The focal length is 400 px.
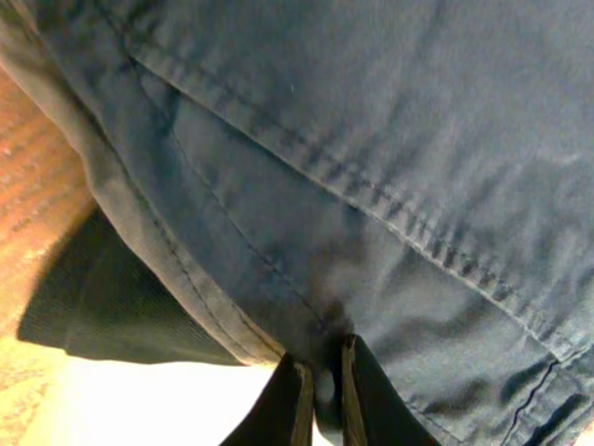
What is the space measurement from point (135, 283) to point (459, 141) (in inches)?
3.88

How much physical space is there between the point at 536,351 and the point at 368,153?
0.262 ft

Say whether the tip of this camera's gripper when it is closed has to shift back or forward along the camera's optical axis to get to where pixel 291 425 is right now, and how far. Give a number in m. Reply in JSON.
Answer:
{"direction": "back", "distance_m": 0.034}

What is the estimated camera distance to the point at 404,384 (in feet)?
0.39

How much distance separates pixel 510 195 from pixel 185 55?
0.303ft

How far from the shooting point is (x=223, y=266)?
10.6 centimetres

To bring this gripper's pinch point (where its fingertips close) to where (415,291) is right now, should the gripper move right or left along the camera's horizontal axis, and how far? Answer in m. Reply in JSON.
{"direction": "right", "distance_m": 0.026}

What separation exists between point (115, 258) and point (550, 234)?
12.5cm

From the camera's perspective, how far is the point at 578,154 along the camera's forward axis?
0.11 meters

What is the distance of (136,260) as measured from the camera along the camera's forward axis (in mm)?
119

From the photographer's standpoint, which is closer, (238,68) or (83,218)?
(238,68)

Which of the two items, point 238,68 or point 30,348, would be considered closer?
point 238,68

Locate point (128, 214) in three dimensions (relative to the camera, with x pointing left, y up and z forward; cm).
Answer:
(4.3, 0.2, 10.6)

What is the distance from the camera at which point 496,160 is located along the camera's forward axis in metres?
0.11

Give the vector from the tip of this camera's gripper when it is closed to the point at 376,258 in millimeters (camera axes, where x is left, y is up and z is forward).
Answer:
(-15, 25, 12)

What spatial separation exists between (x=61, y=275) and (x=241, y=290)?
0.06m

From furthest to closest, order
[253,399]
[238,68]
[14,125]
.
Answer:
1. [253,399]
2. [14,125]
3. [238,68]

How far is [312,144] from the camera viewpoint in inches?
3.96

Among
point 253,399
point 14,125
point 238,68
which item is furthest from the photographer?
point 253,399

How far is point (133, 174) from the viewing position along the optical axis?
10.2cm

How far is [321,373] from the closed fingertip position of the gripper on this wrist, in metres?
0.01

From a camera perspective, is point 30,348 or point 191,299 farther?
point 30,348

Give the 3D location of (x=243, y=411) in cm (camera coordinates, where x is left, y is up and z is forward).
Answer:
(2.0, -7.0, 15.0)

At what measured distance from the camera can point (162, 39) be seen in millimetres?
97

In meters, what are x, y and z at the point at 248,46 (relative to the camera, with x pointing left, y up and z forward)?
(0.011, 0.042, 0.095)

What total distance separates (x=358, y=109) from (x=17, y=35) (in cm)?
8.8

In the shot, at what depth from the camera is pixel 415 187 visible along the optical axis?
104 mm
